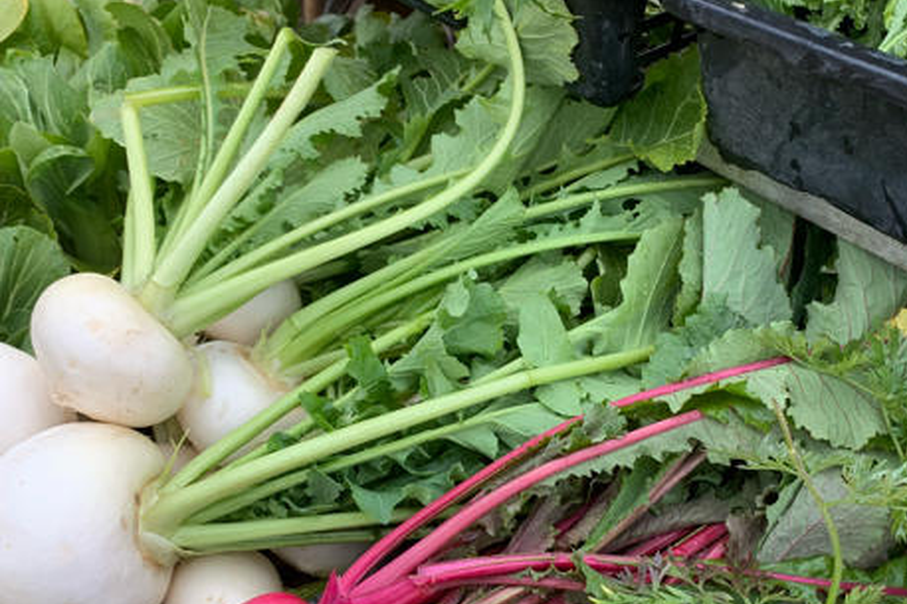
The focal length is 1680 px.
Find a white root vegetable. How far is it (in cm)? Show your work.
Position in the image: (107, 353)
Endpoints: (40, 296), (175, 410)
Size in the image = sqrt((175 - 40)**2 + (410 - 296)**2) = 177 px
True size ~ 10.9 cm
Distance = focal length * true size / size in the image = 1680 * 10.9 / 177 = 103.5 cm
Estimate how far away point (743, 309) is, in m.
1.06
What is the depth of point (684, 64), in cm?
116.8
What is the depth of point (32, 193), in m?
1.21
